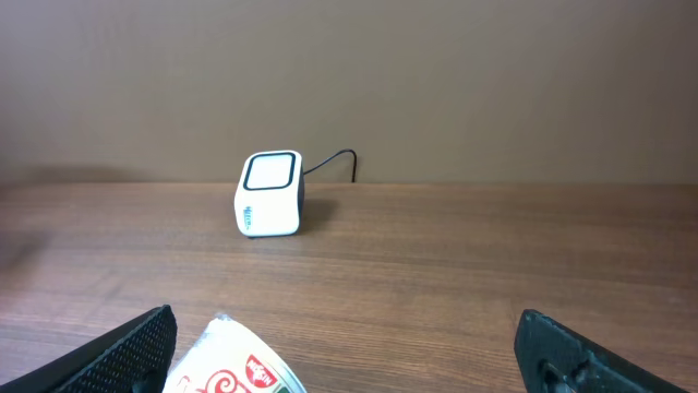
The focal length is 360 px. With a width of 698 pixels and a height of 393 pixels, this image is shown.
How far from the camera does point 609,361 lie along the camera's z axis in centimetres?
6.5

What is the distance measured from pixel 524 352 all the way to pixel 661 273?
1.309 feet

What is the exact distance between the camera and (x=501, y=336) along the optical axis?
1.026 ft

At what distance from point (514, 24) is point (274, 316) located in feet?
1.597

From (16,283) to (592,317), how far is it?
661 mm

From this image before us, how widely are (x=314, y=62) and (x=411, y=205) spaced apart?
274 mm

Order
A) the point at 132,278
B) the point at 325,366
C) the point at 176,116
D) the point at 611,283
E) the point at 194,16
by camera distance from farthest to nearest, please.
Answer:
the point at 176,116 → the point at 194,16 → the point at 132,278 → the point at 611,283 → the point at 325,366

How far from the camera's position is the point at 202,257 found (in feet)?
1.541

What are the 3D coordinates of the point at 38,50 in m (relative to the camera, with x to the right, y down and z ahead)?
(-0.574, -0.270, 0.655)

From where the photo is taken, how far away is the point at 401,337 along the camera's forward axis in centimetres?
32.2

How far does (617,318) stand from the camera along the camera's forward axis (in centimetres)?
31.9

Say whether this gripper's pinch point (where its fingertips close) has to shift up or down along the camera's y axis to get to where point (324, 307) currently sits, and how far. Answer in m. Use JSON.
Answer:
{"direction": "down", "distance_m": 0.081}

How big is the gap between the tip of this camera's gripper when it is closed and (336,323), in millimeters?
265

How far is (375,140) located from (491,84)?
7.78 inches

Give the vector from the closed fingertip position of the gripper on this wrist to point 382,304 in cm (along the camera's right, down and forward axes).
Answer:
(3.8, 7.7, 26.8)

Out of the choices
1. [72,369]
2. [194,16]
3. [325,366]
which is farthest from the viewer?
[194,16]

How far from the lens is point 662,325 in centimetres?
30.9

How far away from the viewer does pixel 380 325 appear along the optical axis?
0.336 metres

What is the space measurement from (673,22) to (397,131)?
378mm

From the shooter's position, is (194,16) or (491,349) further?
(194,16)

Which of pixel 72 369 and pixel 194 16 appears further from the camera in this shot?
pixel 194 16

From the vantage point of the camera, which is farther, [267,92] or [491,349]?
[267,92]

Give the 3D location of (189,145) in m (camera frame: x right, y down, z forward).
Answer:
(-0.305, -0.097, 0.687)

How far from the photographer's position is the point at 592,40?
1.557 ft

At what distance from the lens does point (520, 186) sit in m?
0.577

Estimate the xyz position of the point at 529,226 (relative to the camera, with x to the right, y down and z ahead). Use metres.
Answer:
(0.245, 0.041, 0.469)

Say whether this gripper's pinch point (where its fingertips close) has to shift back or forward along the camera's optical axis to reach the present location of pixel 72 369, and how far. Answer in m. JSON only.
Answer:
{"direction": "back", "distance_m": 0.033}
